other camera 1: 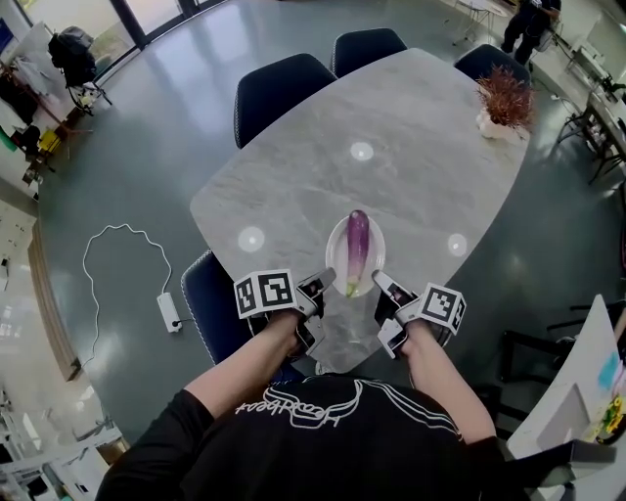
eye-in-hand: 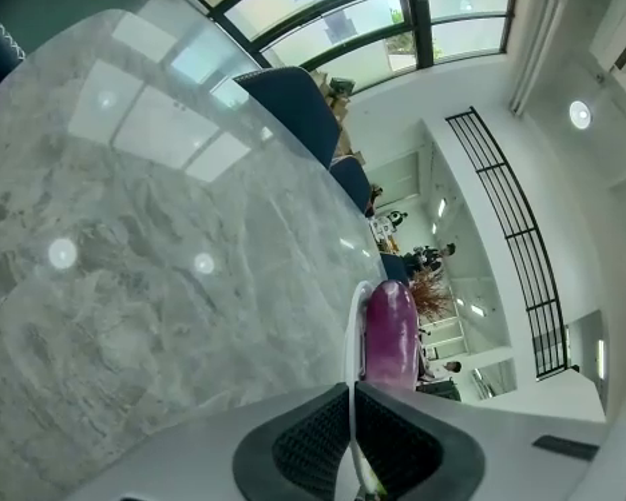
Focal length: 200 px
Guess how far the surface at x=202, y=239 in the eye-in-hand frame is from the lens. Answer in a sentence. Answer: The distance from the camera to the surface at x=202, y=239 in the eye-in-hand frame is 17.2 centimetres.
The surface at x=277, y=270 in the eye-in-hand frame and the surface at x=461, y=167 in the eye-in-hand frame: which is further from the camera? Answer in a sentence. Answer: Comparing the surface at x=461, y=167 in the eye-in-hand frame and the surface at x=277, y=270 in the eye-in-hand frame, the more distant object is the surface at x=461, y=167 in the eye-in-hand frame.
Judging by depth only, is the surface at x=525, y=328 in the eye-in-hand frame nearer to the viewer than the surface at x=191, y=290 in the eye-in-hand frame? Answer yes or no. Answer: No
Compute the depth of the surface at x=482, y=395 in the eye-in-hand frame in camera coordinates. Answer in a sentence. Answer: The image puts the surface at x=482, y=395 in the eye-in-hand frame at a depth of 342.7 centimetres.
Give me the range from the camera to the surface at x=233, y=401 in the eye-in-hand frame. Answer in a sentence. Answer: Measured from the camera, the surface at x=233, y=401 in the eye-in-hand frame is 12.6 centimetres away.
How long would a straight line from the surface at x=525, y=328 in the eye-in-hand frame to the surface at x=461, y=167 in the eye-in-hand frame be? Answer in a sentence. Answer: Going straight from the surface at x=525, y=328 in the eye-in-hand frame to the surface at x=461, y=167 in the eye-in-hand frame covers 361.0 centimetres.
